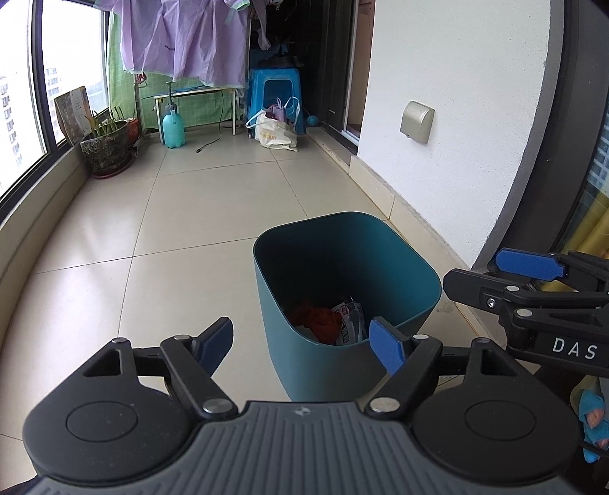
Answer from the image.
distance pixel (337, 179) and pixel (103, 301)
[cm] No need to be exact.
100 centimeters or so.

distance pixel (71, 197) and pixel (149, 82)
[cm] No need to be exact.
86 centimeters or so.

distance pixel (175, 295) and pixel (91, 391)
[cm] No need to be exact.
67 centimeters or so.

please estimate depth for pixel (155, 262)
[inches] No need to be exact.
The camera is 30 inches from pixel (155, 262).

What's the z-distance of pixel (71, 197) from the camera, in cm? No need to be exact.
About 102 centimeters.

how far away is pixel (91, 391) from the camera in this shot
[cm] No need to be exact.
The depth is 5 centimeters.

